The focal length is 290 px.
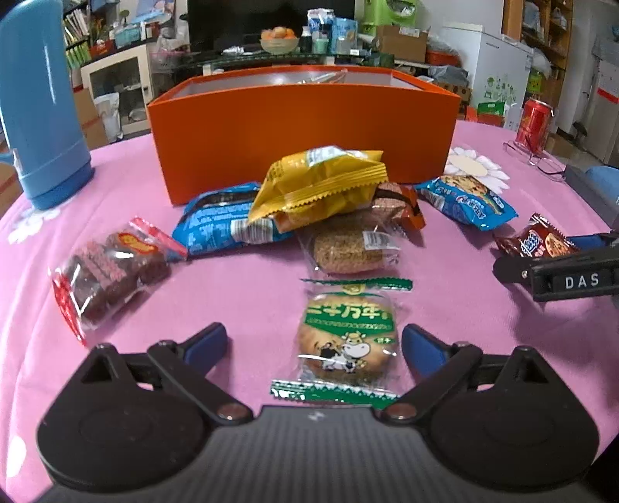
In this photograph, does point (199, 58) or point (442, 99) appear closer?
point (442, 99)

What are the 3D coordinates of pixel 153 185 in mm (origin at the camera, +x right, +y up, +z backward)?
(-191, 82, -286)

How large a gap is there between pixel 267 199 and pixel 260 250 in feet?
0.155

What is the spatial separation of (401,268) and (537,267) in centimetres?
9.6

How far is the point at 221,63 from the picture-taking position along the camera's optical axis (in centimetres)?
122.2

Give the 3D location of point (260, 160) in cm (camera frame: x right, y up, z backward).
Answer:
(-5.1, 8.4, -23.8)

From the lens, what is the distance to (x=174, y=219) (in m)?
0.236

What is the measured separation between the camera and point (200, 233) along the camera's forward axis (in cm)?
19.5

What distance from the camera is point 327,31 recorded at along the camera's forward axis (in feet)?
4.129

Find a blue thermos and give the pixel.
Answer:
[39, 101]

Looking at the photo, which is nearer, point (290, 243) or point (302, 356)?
point (302, 356)

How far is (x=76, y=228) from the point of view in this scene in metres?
0.229

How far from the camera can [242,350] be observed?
149 mm

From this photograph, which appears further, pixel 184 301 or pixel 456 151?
pixel 456 151

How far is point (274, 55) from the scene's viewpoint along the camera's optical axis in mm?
1271

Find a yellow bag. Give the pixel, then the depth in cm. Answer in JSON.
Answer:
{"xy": [321, 182], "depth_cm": 16.0}

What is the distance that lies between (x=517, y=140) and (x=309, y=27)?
1.418 m

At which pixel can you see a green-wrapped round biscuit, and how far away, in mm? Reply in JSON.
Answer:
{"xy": [348, 341], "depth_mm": 137}

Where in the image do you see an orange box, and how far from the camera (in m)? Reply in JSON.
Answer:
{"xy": [306, 128], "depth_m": 0.224}

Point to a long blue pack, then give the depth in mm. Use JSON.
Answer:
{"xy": [221, 224], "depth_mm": 195}

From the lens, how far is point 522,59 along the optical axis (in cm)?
126.5

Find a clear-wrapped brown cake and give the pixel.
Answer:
(348,244)

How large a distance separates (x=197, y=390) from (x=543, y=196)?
0.432 meters
